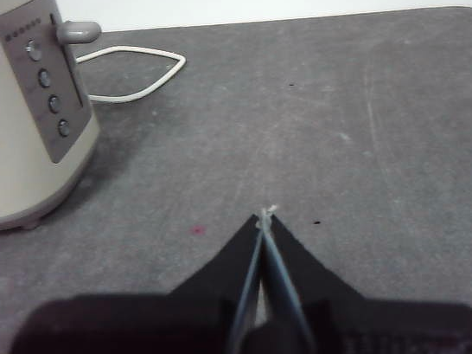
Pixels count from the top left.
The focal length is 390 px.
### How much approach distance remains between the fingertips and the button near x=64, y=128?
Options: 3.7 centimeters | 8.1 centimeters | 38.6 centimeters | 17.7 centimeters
17.7 centimeters

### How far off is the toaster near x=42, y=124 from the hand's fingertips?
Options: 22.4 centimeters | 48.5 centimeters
22.4 centimeters

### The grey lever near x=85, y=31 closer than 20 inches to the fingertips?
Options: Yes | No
Yes

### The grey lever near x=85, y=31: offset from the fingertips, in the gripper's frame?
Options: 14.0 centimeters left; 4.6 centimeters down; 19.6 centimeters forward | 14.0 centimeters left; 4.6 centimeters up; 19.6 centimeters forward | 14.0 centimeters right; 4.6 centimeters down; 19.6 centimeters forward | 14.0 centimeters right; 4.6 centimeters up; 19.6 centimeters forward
14.0 centimeters left; 4.6 centimeters up; 19.6 centimeters forward

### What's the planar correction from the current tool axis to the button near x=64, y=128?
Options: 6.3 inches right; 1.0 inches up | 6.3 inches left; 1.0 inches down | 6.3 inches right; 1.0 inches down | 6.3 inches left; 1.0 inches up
6.3 inches left; 1.0 inches down

